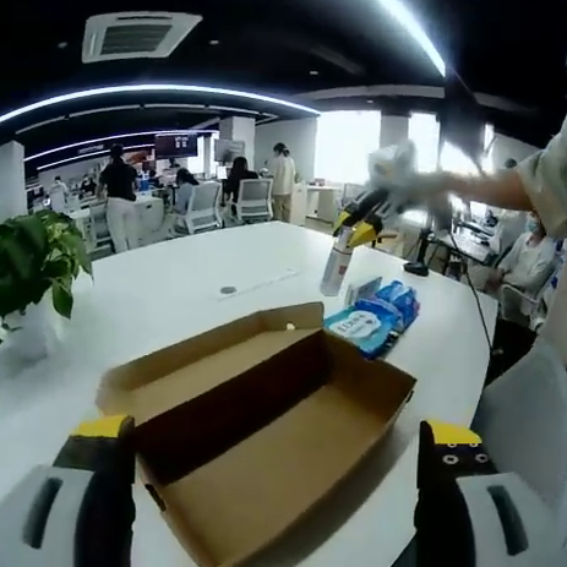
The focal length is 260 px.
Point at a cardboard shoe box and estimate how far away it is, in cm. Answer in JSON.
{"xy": [256, 412], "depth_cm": 31.2}
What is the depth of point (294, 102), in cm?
395.2
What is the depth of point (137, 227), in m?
2.42
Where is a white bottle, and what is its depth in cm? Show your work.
Location: (341, 255)
Edges: (327, 296), (349, 228)
Size in pixels = sqrt((349 - 327)^2 + (296 - 228)^2) = 71 px
True size: about 11.7 cm
Distance from the camera = focal length * true size / size in pixels = 260 * 11.7 / 71 = 42.8 cm
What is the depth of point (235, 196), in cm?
307.9
